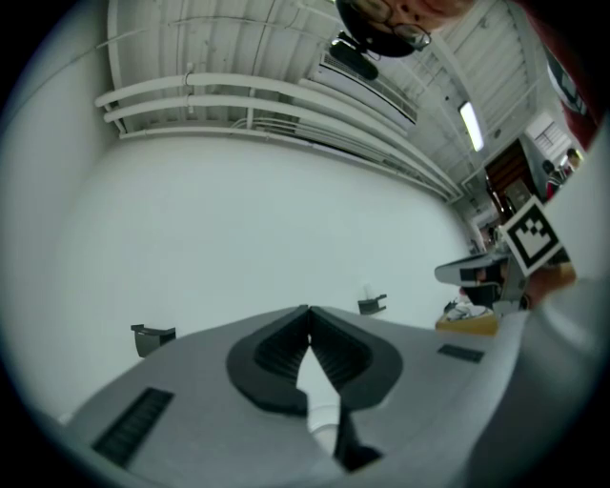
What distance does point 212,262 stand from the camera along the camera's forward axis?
0.648 metres

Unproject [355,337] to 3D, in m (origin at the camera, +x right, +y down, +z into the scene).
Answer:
(0.025, 0.049, 0.063)

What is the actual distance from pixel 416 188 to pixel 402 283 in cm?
197.5

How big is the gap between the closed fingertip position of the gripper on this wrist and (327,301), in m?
0.702

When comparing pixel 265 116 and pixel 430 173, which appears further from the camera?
pixel 430 173

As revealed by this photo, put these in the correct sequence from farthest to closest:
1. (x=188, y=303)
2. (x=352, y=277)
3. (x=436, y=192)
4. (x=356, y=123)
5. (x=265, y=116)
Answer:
(x=436, y=192) → (x=356, y=123) → (x=265, y=116) → (x=352, y=277) → (x=188, y=303)

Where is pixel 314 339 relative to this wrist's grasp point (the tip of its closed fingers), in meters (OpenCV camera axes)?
(-0.002, 0.022, -0.012)

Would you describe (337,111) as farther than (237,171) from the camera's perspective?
Yes

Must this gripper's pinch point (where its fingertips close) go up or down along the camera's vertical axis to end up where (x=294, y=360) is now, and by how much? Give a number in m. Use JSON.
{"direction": "down", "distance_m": 0.031}

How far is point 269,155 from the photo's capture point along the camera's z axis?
1.164m

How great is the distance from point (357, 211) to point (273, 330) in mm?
1238

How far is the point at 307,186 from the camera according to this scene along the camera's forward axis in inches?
44.15

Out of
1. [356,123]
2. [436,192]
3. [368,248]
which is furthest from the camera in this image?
[436,192]

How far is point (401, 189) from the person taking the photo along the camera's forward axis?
176.2cm

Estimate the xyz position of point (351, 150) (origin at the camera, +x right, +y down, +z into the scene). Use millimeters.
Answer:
(606, -1237, 1712)

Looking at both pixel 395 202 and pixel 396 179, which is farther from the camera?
pixel 396 179

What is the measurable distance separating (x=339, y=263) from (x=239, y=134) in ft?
5.089

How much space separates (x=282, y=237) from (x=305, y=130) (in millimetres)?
1389

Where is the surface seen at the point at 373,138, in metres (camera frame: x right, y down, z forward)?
(0.863, -1.332, 1.534)

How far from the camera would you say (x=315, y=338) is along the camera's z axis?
9.7 centimetres

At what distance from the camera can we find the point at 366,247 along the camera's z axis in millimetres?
1016

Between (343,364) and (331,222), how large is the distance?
98.5 centimetres

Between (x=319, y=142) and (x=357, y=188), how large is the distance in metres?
0.801

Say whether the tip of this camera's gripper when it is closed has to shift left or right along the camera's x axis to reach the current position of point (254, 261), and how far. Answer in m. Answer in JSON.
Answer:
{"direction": "left", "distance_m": 0.281}

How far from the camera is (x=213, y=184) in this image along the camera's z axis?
2.801ft

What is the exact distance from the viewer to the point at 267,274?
0.716 meters

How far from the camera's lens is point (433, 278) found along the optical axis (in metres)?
1.150
